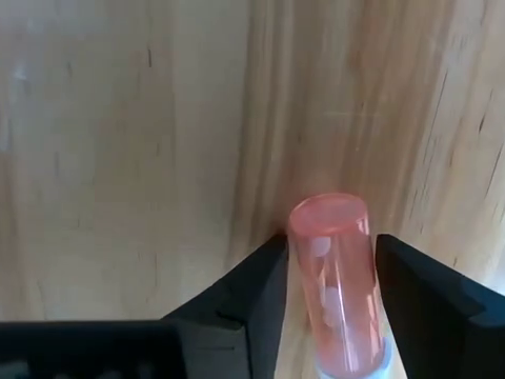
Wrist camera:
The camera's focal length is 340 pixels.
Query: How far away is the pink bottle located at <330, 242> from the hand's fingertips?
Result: Approx. 1.7 cm.
